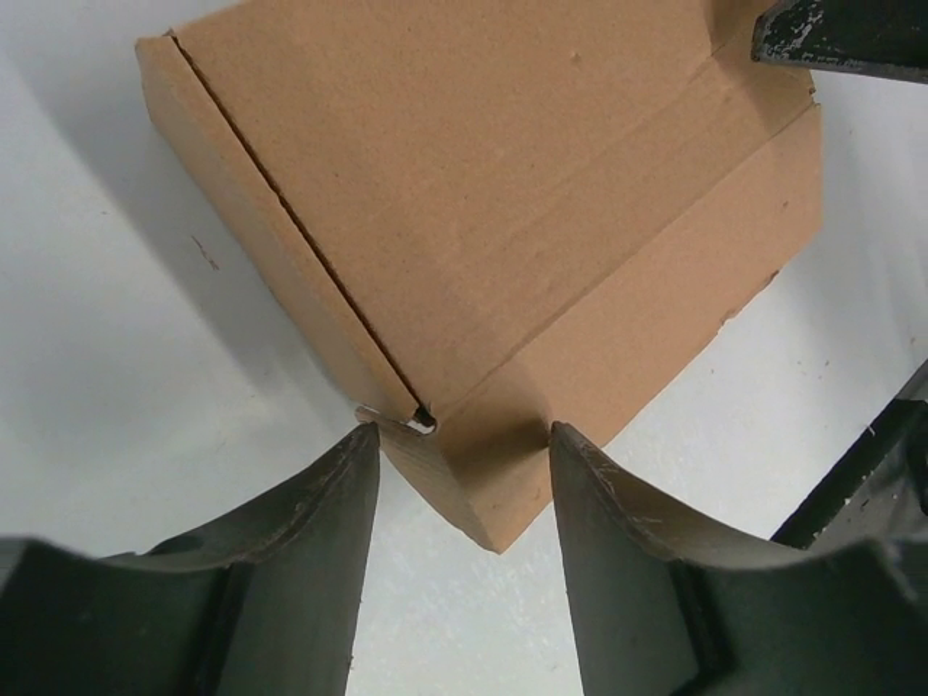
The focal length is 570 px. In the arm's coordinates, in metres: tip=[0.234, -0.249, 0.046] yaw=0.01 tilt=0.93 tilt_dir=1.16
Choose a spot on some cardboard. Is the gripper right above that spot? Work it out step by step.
Cardboard: pixel (508, 206)
Where the gripper would land: (461, 419)
Offset right in the image: about 0.005 m
Offset up in the image: about 0.053 m
Image right, in the arm's axes = (cos(yaw), sin(yaw)) = (cos(0.01), sin(0.01)) = (1.000, 0.010)
Image up, in the arm's axes = (-sin(yaw), cos(yaw)) = (-0.010, 1.000)
Move = offset right * image right + offset up * image up = 0.005 * (1.000, 0.010) + 0.053 * (-0.010, 1.000) = (0.004, 0.053) m
New position = tip + move = (0.234, -0.249) + (0.004, 0.053) = (0.238, -0.196) m
Distance to move = sqrt(0.004^2 + 0.053^2) = 0.053 m
Lined up (within 0.02 m)? 0.053 >= 0.02, so no
